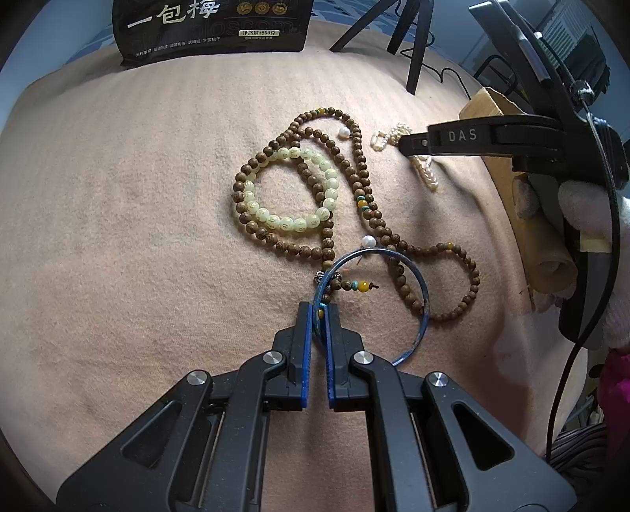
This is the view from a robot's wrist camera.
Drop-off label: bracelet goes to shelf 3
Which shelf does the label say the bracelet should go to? Shelf 3
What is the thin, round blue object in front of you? It is a blue ring that looks like a bangle.
Is the spot seen at <508, 184> less than 18 inches from the camera? yes
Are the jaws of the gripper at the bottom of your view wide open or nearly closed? They are nearly closed, with only a narrow gap between them.
Find the distance between point <317, 88> and the camera. Round it. It's 8 inches away.
I'd like to know how much farther point <336, 104> is than point <327, 324> from where the camera is. Round it. 3 inches.
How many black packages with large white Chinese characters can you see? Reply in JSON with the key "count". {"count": 1}
